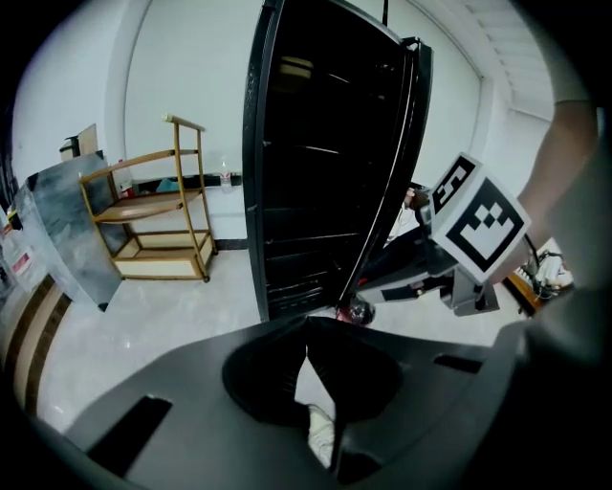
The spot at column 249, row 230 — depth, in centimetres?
29.2cm.
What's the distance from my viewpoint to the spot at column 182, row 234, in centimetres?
81.8cm.
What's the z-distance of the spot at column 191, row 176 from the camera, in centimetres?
76.0cm.
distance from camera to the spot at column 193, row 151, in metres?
0.545m.
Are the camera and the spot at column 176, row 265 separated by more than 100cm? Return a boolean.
False
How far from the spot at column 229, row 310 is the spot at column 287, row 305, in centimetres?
29.2cm.
